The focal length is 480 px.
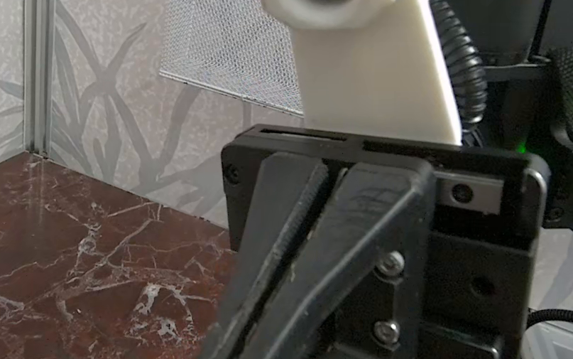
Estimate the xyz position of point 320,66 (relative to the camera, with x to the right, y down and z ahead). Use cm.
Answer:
(1.0, -3.4, 15.8)

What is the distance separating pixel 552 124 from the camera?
0.222 m

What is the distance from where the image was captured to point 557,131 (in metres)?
0.222

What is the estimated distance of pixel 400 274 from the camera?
143 millimetres

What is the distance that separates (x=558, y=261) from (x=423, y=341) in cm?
62.5

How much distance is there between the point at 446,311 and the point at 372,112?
0.063 meters

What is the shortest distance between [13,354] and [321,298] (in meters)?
0.411

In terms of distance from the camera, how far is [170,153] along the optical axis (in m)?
0.765

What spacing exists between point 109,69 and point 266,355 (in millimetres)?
717

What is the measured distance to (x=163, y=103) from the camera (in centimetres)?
73.9

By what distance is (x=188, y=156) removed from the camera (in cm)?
75.9

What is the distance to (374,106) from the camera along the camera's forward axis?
0.530 feet

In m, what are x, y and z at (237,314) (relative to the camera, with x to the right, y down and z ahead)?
(-0.013, 0.030, 0.115)

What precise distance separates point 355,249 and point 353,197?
17 mm

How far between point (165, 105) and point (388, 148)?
0.627 meters

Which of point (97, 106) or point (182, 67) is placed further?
point (97, 106)

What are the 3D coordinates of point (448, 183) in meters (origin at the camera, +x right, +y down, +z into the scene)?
(0.047, 0.001, 0.154)

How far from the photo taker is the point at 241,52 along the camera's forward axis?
0.643 metres

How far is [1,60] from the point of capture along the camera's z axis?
67.7 centimetres
